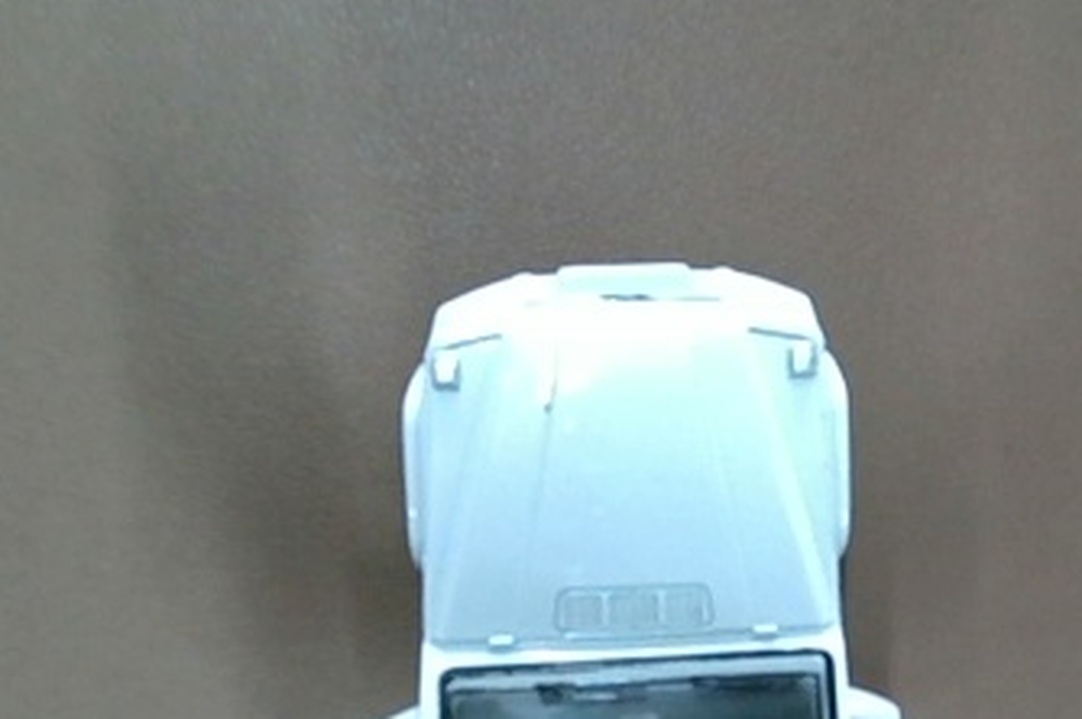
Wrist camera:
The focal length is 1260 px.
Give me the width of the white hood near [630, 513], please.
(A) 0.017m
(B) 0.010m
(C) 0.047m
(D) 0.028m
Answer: C
